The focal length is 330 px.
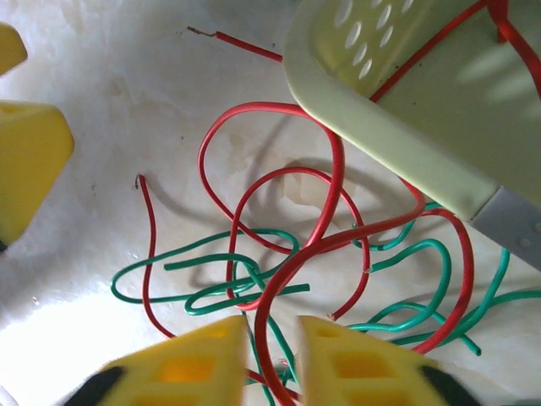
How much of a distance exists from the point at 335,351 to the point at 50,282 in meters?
0.252

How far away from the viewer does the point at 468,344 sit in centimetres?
14.9

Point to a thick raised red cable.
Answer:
[338, 241]

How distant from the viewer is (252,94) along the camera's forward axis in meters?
0.182

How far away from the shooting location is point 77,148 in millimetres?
230

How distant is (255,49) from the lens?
180mm

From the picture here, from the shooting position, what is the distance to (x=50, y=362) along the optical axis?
0.251 m

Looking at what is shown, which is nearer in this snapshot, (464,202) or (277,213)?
(464,202)

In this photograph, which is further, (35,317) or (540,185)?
(35,317)

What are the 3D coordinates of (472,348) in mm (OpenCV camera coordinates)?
(91, 64, 149)

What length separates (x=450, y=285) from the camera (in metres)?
0.152

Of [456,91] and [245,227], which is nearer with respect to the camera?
[456,91]

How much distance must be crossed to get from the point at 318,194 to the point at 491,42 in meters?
0.099

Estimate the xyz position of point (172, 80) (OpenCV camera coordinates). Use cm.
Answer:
(-5.9, -7.6, 20.0)

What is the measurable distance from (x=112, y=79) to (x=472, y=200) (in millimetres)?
221

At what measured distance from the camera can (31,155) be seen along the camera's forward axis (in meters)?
0.093

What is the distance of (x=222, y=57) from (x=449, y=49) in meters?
0.115

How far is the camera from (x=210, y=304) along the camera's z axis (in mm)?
198
